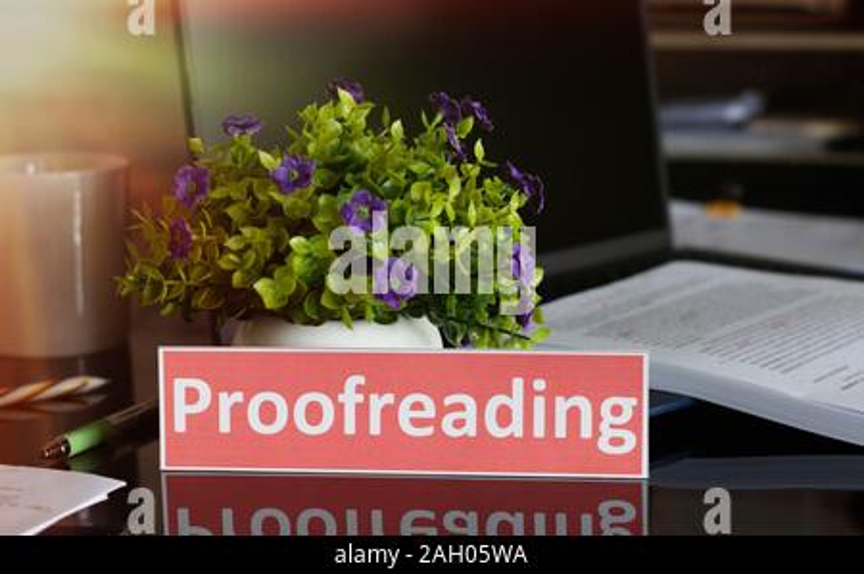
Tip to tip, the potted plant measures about 0.173 m.
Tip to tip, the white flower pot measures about 0.090 m.
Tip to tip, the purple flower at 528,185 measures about 0.026 m.
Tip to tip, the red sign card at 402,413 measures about 0.205 m.
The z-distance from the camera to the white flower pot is 0.875 m.
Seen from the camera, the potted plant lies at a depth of 0.855 m.
